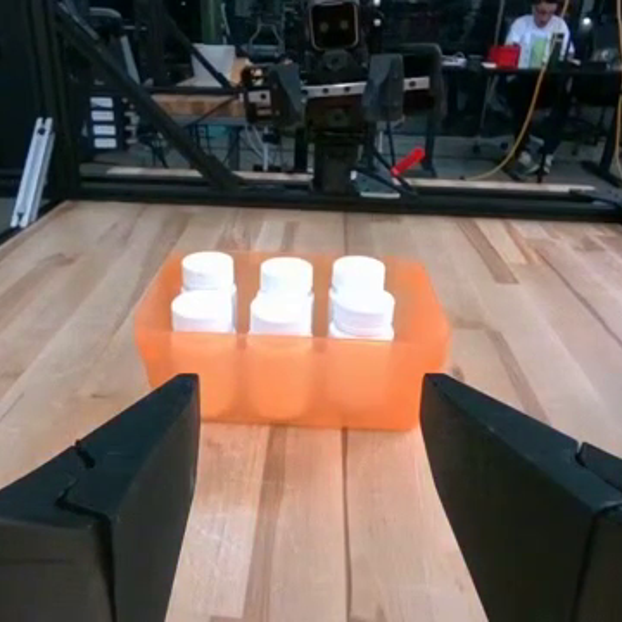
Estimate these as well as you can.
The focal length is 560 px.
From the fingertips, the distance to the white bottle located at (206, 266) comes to 246 millimetres.
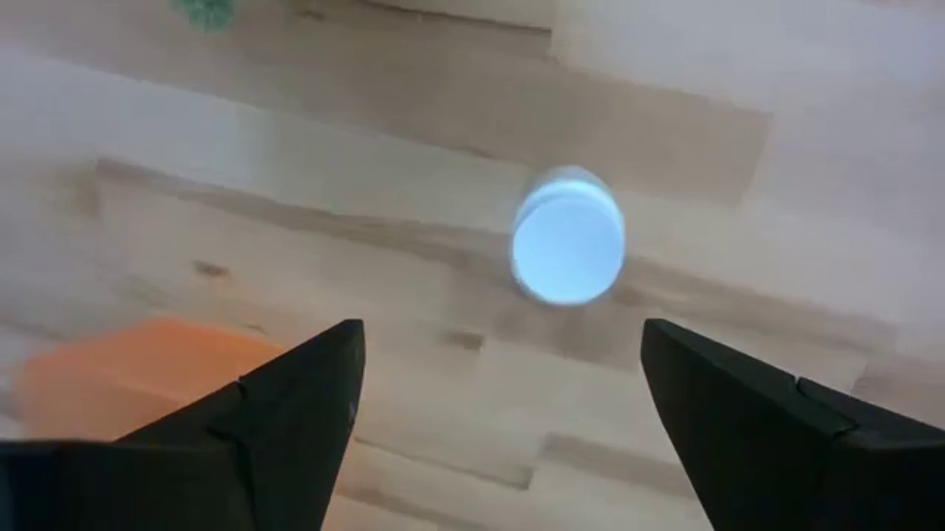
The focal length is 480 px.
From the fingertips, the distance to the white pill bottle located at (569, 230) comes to 57 millimetres.
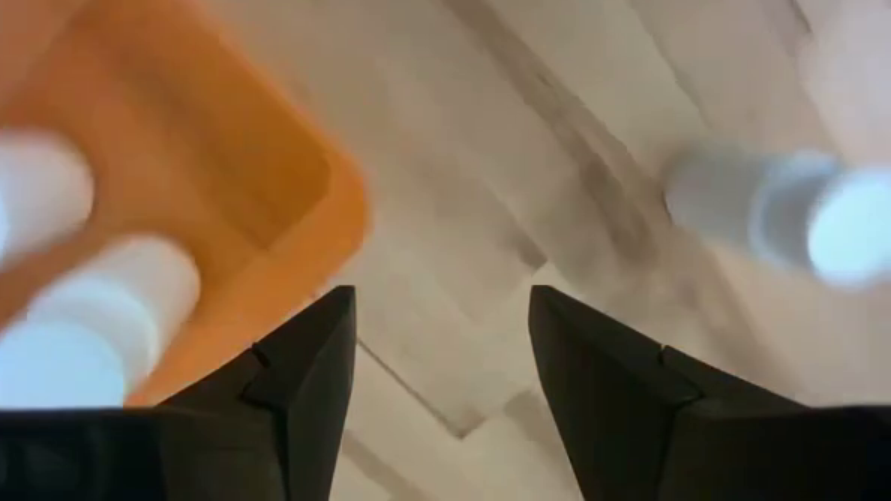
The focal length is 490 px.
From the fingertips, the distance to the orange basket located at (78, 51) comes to 167 millimetres.
